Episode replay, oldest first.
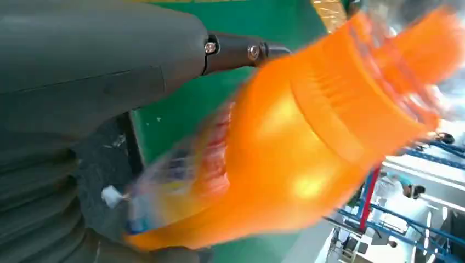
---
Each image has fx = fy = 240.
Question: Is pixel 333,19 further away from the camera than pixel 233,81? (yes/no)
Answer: yes

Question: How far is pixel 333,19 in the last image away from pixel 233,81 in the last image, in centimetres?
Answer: 22.9 cm

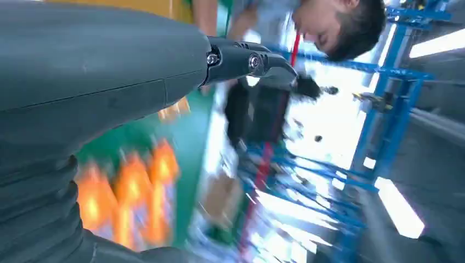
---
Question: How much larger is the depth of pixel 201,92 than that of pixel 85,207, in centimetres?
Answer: 38.5 cm

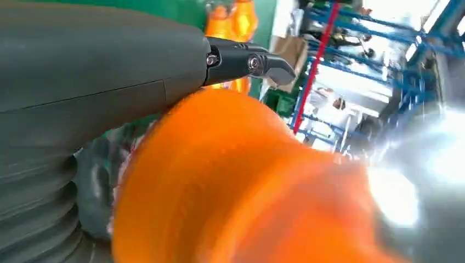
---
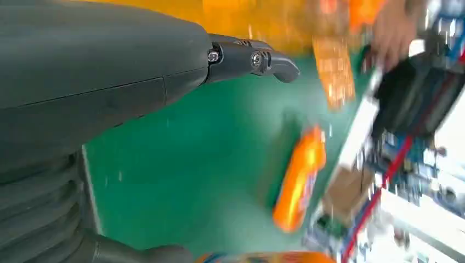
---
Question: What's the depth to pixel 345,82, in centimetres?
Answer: 43.2 cm

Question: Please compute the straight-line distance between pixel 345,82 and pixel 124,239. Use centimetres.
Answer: 43.5 cm

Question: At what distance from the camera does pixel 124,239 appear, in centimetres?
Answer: 29.6 cm

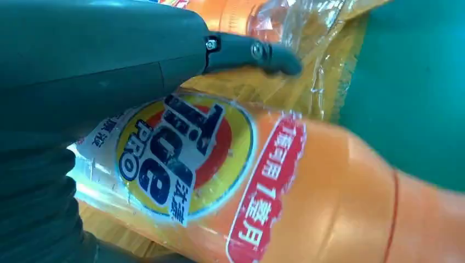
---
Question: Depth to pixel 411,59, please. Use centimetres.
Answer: 19.8 cm

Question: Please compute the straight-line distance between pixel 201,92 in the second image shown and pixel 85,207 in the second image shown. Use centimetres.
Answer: 47.4 cm

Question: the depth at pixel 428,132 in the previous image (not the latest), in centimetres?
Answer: 134.5 cm

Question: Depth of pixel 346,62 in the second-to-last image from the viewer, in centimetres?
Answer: 44.1 cm

